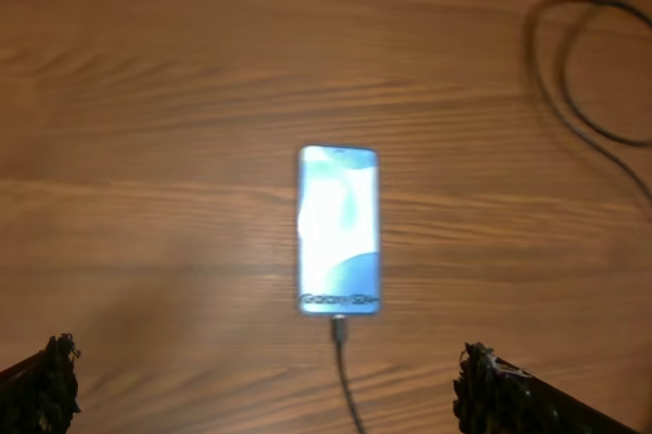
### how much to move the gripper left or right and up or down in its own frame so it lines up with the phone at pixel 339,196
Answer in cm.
6.3 cm to the right and 7.0 cm down.

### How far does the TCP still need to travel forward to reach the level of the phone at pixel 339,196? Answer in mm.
Approx. 285 mm.

